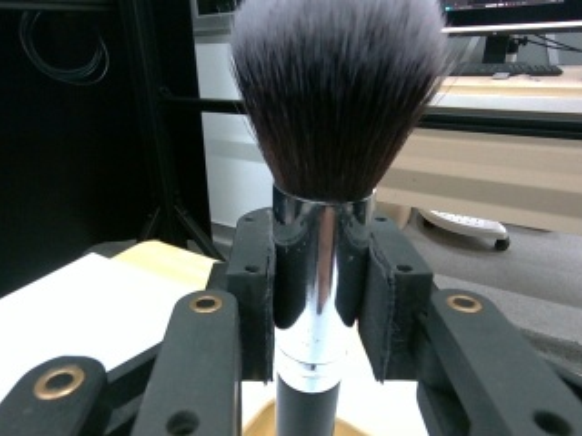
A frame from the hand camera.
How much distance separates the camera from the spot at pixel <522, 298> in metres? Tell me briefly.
About 1.41 meters from the camera.

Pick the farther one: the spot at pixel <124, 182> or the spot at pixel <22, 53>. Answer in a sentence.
It's the spot at pixel <124, 182>.

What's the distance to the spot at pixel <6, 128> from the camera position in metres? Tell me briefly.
Maybe 1.15 meters.

